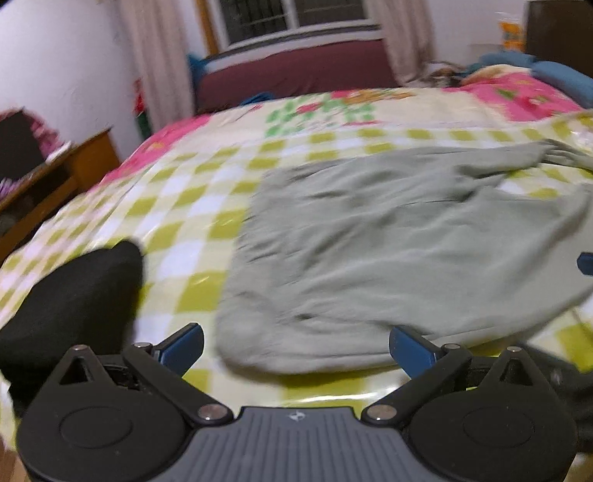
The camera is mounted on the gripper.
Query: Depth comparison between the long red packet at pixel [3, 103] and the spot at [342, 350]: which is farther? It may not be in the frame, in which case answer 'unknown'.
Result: unknown
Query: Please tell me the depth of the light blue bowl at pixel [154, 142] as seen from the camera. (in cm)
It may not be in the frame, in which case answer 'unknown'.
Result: unknown
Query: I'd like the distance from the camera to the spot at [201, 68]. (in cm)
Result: 202.0
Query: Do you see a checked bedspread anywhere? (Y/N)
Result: Y.
